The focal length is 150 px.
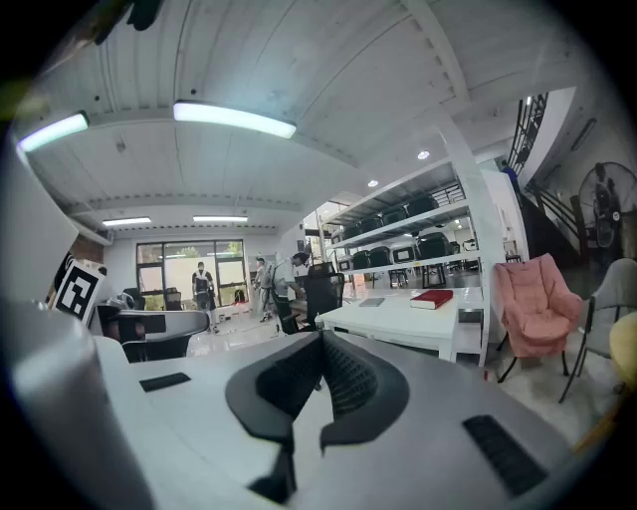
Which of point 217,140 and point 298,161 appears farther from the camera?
point 298,161

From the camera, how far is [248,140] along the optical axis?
1.717 m

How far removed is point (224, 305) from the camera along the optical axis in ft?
14.233

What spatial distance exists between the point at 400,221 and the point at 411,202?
0.271 meters

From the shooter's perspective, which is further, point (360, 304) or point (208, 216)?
point (208, 216)

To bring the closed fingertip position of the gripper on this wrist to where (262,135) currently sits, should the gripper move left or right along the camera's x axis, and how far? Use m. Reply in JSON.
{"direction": "left", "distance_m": 0.803}

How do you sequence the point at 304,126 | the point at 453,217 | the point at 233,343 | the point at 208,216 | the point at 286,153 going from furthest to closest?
the point at 208,216
the point at 233,343
the point at 286,153
the point at 304,126
the point at 453,217

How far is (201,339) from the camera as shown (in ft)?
8.477

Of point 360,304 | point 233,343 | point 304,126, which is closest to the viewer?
point 360,304

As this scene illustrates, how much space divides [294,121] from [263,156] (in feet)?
2.576

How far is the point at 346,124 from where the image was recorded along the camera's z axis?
5.705 feet

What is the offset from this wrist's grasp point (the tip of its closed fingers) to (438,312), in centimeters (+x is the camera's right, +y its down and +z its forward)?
(67.2, 26.4, 58.8)

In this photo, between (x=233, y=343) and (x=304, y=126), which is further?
(x=233, y=343)

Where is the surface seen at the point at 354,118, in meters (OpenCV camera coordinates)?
(0.475, -1.921, 1.635)

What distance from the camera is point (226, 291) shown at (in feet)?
14.667

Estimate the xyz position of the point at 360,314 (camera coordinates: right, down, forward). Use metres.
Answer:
(0.277, 0.401, 0.983)

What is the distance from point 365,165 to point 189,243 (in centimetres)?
555.9

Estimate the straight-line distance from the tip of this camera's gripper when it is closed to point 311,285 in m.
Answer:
1.789

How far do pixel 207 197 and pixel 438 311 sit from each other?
4131 millimetres

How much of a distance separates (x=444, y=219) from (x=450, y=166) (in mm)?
655

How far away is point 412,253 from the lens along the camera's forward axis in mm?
1541

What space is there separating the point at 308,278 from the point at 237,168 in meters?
2.238

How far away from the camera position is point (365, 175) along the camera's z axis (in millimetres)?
2701

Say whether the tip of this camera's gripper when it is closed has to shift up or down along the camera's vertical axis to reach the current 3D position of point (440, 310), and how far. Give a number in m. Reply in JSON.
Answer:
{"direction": "down", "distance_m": 0.262}

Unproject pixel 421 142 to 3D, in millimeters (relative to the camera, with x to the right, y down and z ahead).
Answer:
(1616, -1815, 1807)

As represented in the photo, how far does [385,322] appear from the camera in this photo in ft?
2.501

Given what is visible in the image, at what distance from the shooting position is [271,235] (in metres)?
5.433
